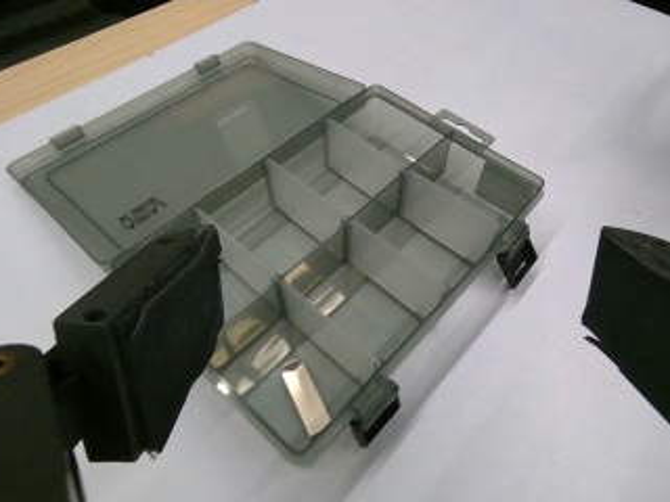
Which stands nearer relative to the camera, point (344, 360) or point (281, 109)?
point (344, 360)

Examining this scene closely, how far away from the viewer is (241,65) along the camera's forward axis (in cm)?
36.8

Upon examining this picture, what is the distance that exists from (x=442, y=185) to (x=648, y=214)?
140 millimetres

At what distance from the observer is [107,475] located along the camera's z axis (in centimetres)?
20.9

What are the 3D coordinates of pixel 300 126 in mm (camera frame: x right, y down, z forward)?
(-24, -88, 324)

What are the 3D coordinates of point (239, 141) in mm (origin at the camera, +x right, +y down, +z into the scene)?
(-65, -76, 322)

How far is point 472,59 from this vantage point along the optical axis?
1.263 ft

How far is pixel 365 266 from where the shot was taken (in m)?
0.253

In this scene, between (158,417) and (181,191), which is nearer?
(158,417)

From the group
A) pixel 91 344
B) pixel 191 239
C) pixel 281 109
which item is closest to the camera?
pixel 91 344

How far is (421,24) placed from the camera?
417 millimetres

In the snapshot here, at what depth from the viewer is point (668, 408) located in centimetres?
7.3

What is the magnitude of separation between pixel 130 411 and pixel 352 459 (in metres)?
0.158

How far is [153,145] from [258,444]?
211mm

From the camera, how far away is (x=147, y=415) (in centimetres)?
7.4

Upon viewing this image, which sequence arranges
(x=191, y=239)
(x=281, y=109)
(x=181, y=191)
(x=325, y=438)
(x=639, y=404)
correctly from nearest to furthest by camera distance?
1. (x=191, y=239)
2. (x=325, y=438)
3. (x=639, y=404)
4. (x=181, y=191)
5. (x=281, y=109)

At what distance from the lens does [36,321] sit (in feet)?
0.827

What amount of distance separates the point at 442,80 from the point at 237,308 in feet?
0.824

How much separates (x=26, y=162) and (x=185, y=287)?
280 mm

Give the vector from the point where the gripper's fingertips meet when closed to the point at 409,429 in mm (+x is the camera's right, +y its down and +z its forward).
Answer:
(15, 83, 104)

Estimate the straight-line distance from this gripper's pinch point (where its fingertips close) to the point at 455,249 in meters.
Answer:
0.164

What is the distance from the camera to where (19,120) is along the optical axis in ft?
1.120

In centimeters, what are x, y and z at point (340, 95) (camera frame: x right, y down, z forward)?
(0.4, -11.1, 32.4)

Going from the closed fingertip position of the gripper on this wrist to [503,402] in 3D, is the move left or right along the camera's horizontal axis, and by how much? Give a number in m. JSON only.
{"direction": "right", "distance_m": 0.064}

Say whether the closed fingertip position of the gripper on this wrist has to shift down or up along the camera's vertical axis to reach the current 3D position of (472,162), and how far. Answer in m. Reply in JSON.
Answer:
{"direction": "up", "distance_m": 0.057}

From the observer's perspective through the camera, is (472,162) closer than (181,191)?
Yes

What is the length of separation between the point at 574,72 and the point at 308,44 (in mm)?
233
